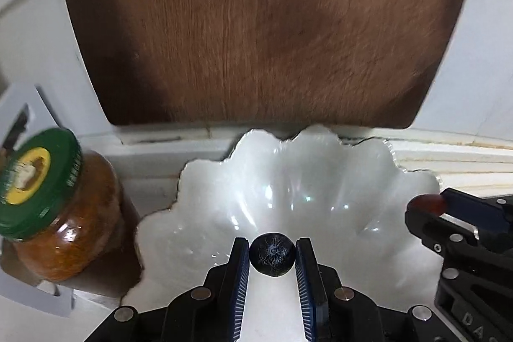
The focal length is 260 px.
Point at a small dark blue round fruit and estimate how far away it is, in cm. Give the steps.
Location: (272, 254)
Edges: (272, 232), (272, 276)
Size in pixels = 276 - 232 = 44 px
Real size ≈ 2.1 cm
Depth = focal length × real size / size in pixels = 260 × 2.1 / 44 = 12.4 cm
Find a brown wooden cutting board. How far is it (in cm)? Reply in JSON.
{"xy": [270, 8], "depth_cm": 12.6}
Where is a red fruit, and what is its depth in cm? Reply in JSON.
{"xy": [425, 204], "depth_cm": 14.4}
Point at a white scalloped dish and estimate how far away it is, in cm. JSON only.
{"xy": [212, 188], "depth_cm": 21.0}
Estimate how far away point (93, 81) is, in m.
0.151
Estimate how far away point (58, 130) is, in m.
0.122
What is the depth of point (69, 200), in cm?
11.0
